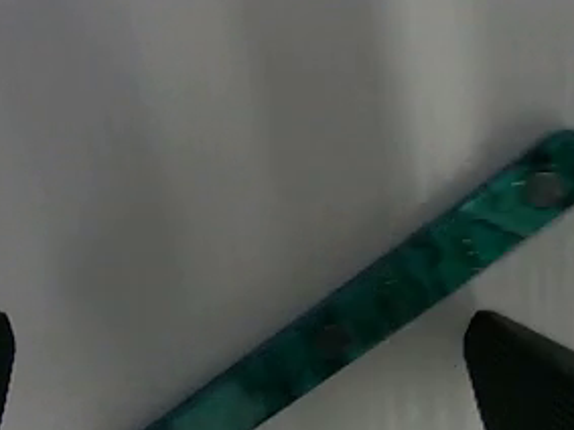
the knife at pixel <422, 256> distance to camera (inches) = 5.8
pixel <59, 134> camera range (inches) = 6.1
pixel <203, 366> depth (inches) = 6.4
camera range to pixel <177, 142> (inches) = 6.0
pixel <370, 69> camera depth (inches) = 5.7
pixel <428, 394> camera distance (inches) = 6.2
